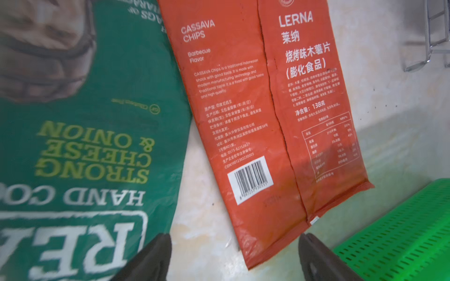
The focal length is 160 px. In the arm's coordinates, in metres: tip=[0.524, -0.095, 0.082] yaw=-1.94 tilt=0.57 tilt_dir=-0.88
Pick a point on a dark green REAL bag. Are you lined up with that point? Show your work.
Dark green REAL bag: at (96, 111)
Where the gripper would land: (211, 203)
Error right in the image ≈ -0.091 m
Error up in the image ≈ 0.078 m
Image right, in the arm's axes = (cos(yaw), sin(yaw)) = (cos(-1.94), sin(-1.94)) = (-0.361, -0.933)
Image up, in the arm's axes = (-sin(yaw), cos(yaw)) = (0.933, -0.361)
Move = error right × image right + error up × image up = -0.091 × (-0.361, -0.933) + 0.078 × (0.933, -0.361) = (0.106, 0.057) m
New position = tip + move = (0.524, -0.095) + (0.106, 0.057) = (0.630, -0.038) m
Distance to move = √(0.106² + 0.057²) = 0.120 m
Lined up (within 0.02 m)? 0.120 ≥ 0.02, so no
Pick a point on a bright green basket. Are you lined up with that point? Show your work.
Bright green basket: at (400, 248)
Where the gripper would land: (211, 203)
Error right in the image ≈ 0.179 m
Error up in the image ≈ -0.042 m
Image right, in the arm's axes = (cos(yaw), sin(yaw)) = (cos(-1.94), sin(-1.94)) = (-0.361, -0.933)
Image up, in the arm's axes = (-sin(yaw), cos(yaw)) = (0.933, -0.361)
Move = error right × image right + error up × image up = 0.179 × (-0.361, -0.933) + (-0.042) × (0.933, -0.361) = (-0.104, -0.152) m
New position = tip + move = (0.524, -0.095) + (-0.104, -0.152) = (0.420, -0.247) m
Distance to move = √((-0.104)² + (-0.152)²) = 0.184 m
Lined up (within 0.02 m)? 0.184 ≥ 0.02, so no
